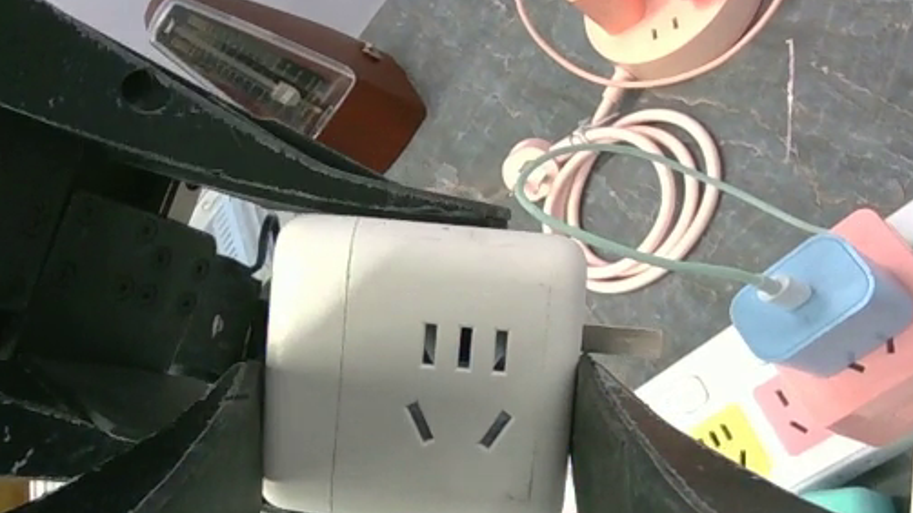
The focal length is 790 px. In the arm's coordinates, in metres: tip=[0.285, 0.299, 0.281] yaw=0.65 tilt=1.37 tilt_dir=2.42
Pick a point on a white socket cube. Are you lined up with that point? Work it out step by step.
White socket cube: pixel (393, 304)
Spot straight below the gripper: (424, 378)
Error right in the picture ≈ 0.007 m, after correcting for the viewing angle (in raw pixels, the point is left of the landing spot)
Error up in the picture ≈ 0.009 m
Picture right, in the arm's axes = (cos(yaw), sin(yaw)) = (cos(0.65), sin(0.65)) = (0.796, 0.605)
Picture up, in the arm's axes = (-sin(yaw), cos(yaw)) = (-0.605, 0.796)
Move = error right * picture right + error up * picture up = 0.007 * (0.796, 0.605) + 0.009 * (-0.605, 0.796) = (0.000, 0.011) m
Target = tip + move = (0.285, 0.299) + (0.000, 0.011) = (0.285, 0.310) m
Length of the move = sqrt(0.000^2 + 0.011^2) = 0.011 m
Lined up (within 0.02 m)? 0.011 < 0.02, so yes
